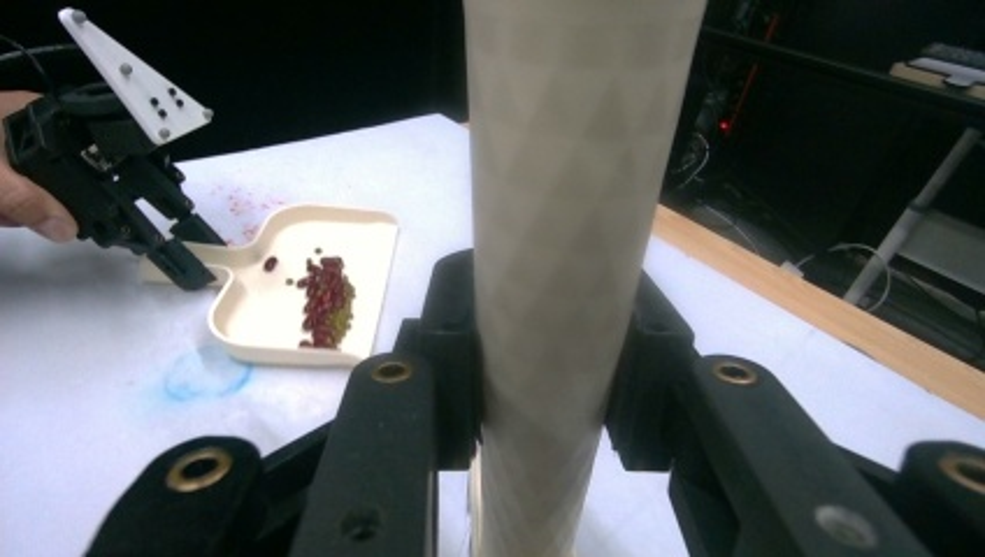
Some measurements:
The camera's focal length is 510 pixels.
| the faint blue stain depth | 0.303 metres |
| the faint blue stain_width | 0.048 metres |
